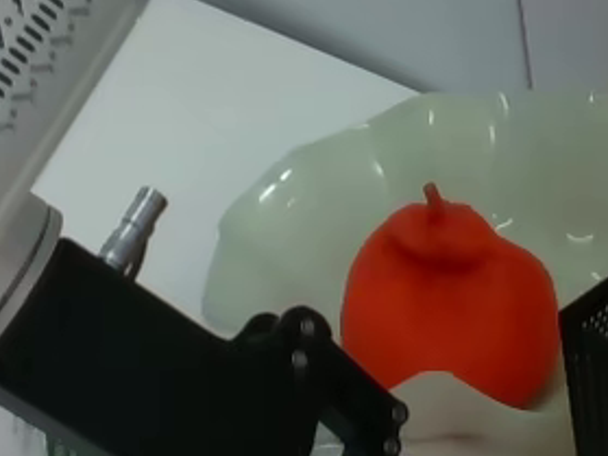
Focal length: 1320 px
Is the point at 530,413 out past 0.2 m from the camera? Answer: Yep
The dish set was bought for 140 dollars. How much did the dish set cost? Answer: The dish set cost 140 dollars.
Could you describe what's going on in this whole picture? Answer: A rounded red-orange object with a short stem sits in a pale, glossy dish with a wavy edge. A black gripper mechanism reaches in from the lower left, and part of a white perforated item shows in the top left corner. The dish rests near a plain white surface.
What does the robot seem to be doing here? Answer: Picking up or placing an object at a dish
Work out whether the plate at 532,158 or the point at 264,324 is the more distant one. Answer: plate at 532,158
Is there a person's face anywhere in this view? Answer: No, there is no face in view.
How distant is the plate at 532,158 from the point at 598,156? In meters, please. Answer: 0.031
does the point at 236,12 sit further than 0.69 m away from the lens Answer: Yep
